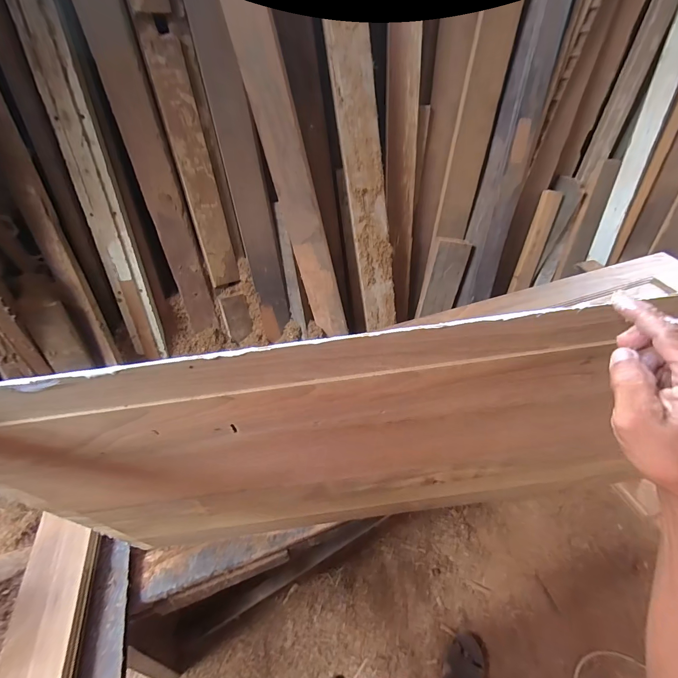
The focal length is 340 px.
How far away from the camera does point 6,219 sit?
37.75 inches

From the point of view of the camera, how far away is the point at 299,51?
0.939 metres

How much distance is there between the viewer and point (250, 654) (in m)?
1.039

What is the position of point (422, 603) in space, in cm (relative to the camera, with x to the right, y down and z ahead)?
(27.7, 87.8, 112.8)

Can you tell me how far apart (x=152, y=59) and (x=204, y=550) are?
4.035 ft

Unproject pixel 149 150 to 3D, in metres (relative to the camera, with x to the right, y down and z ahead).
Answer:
(-0.560, -0.557, 1.006)

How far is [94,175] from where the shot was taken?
3.286 ft

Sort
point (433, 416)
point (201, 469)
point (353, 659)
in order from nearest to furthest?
1. point (433, 416)
2. point (201, 469)
3. point (353, 659)

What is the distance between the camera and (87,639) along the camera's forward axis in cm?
57.8

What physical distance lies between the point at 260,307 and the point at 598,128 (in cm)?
141.0

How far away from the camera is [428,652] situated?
1.057m

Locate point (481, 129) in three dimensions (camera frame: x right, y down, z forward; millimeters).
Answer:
(467, -689, 1118)

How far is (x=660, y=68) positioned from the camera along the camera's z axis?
113.5cm

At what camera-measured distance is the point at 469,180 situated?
3.929 ft

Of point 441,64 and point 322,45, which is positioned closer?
point 322,45

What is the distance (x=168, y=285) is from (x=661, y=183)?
1.837 meters

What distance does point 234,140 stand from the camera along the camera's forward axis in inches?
40.94

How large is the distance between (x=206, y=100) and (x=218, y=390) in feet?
3.455

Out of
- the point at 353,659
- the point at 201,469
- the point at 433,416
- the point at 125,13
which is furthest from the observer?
the point at 353,659

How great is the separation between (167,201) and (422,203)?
0.877m

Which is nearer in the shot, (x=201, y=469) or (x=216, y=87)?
(x=201, y=469)

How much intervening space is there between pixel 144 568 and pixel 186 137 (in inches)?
43.66

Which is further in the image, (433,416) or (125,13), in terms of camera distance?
(125,13)
